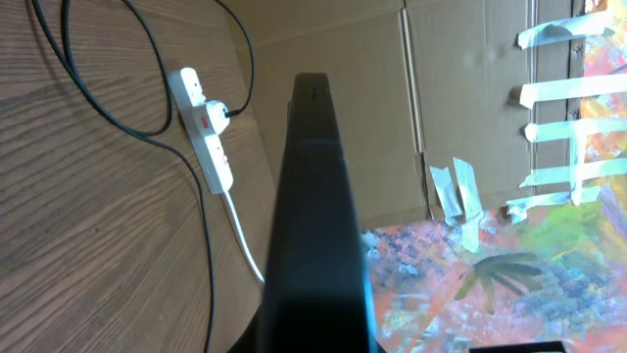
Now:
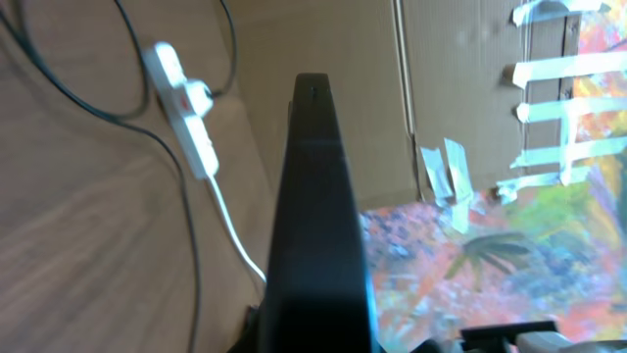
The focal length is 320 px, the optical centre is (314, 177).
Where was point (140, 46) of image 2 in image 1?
[165, 68]
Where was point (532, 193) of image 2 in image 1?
[543, 213]
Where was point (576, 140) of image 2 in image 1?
[585, 160]
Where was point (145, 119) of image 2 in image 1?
[168, 136]
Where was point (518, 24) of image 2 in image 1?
[524, 47]
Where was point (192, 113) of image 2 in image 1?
[211, 131]
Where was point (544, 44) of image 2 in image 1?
[549, 66]
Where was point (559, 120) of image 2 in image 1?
[568, 139]
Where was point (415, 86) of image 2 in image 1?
[424, 107]
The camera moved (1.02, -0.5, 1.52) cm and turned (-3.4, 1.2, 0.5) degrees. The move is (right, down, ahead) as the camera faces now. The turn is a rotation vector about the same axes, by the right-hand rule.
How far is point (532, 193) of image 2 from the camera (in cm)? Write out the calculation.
In image 1: (543, 213)
Lens distortion: small
With the camera's turn undone = (543, 213) rotated by (3.4, -1.2, -0.5) degrees = (532, 192)
Shift in y = 192 - 193 = -1 px, too small to triangulate
Depth ~ 97.7 cm
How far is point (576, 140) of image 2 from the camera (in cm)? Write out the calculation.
In image 1: (585, 160)
Lens distortion: small
With the camera's turn undone = (585, 160) rotated by (3.4, -1.2, -0.5) degrees = (575, 139)
Shift in x = 575 - 576 = -1 px, too small to triangulate
Depth ~ 90.5 cm
